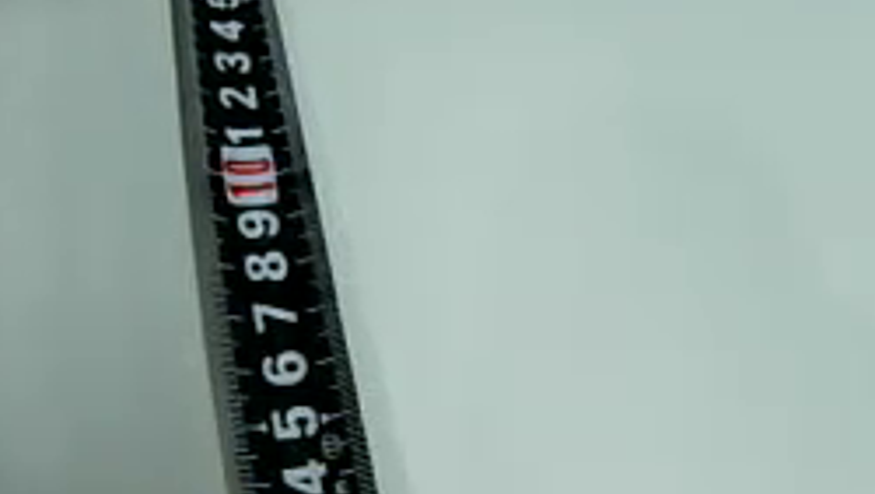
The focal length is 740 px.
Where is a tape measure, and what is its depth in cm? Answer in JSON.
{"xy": [302, 485], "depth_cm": 11.7}
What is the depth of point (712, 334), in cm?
14.2
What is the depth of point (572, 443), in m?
0.14
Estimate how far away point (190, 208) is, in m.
0.15
